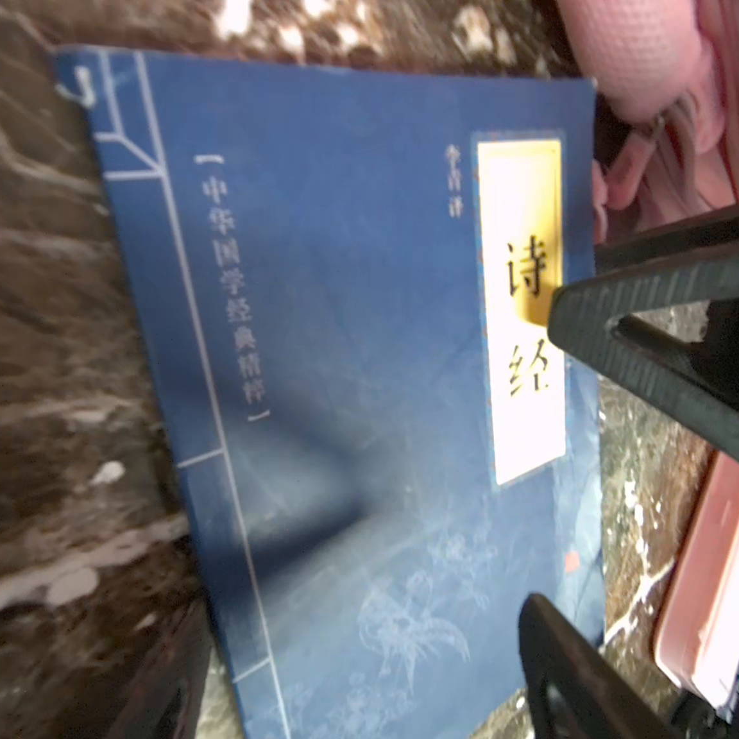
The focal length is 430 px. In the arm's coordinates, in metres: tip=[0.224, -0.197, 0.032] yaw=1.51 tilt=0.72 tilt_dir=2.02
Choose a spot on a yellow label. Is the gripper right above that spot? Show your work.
Yellow label: pixel (519, 167)
Where the gripper would land: (323, 591)
Offset right in the picture ≈ 0.059 m
Offset up in the picture ≈ 0.099 m
Picture right, in the arm's axes = (cos(yaw), sin(yaw)) = (cos(1.51), sin(1.51)) = (0.061, 0.998)
Picture up, in the arm's axes = (-sin(yaw), cos(yaw)) = (-0.998, 0.061)
Move = offset right × picture right + offset up × picture up = 0.059 × (0.061, 0.998) + 0.099 × (-0.998, 0.061) = (-0.095, 0.065) m
Goal = tip + move = (0.224, -0.197) + (-0.095, 0.065) = (0.129, -0.132) m
Length of the move = √((-0.095)² + 0.065²) = 0.115 m
Lined up (within 0.02 m)? 0.115 ≥ 0.02, so no
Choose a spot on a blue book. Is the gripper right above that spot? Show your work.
Blue book: pixel (352, 220)
Where the gripper would land: (323, 591)
Offset right in the picture ≈ 0.008 m
Offset up in the picture ≈ 0.082 m
Picture right, in the arm's axes = (cos(yaw), sin(yaw)) = (cos(1.51), sin(1.51)) = (0.061, 0.998)
Picture up, in the arm's axes = (-sin(yaw), cos(yaw)) = (-0.998, 0.061)
Move = offset right × picture right + offset up × picture up = 0.008 × (0.061, 0.998) + 0.082 × (-0.998, 0.061) = (-0.081, 0.013) m
Goal = tip + move = (0.224, -0.197) + (-0.081, 0.013) = (0.143, -0.184) m
Length of the move = √((-0.081)² + 0.013²) = 0.082 m
Lined up (within 0.02 m)? 0.082 ≥ 0.02, so no
